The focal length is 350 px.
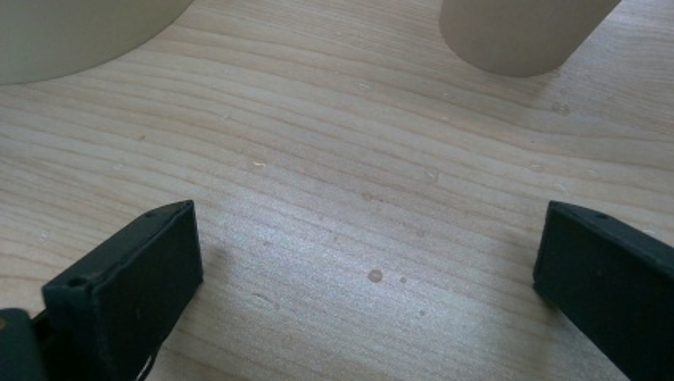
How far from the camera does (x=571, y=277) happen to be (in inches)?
2.92

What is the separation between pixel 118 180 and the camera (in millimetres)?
113

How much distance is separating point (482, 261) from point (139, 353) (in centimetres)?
8.8

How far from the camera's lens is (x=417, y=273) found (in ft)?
0.324

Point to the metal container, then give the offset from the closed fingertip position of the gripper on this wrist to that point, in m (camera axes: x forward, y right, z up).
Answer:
(78,30), offset (0.011, -0.101, 0.064)

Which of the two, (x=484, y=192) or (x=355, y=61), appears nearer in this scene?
(x=484, y=192)

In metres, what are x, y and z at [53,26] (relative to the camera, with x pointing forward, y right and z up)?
(0.119, -0.098, 0.057)

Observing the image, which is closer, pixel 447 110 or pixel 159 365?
pixel 159 365

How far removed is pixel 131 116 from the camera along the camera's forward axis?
12.4 cm

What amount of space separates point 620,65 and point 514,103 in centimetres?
5.0

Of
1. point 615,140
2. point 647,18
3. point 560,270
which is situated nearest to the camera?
point 560,270

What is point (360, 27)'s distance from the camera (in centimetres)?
14.4

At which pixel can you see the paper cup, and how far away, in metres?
(515, 30), 0.113 metres

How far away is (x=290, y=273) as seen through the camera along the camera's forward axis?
0.325ft

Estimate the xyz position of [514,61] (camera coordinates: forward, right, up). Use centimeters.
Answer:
(12.5, 6.5, 4.7)

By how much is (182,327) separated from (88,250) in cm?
3.9

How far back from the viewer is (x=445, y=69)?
13.3cm

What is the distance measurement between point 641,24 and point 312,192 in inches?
6.16

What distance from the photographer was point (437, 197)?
4.29 inches
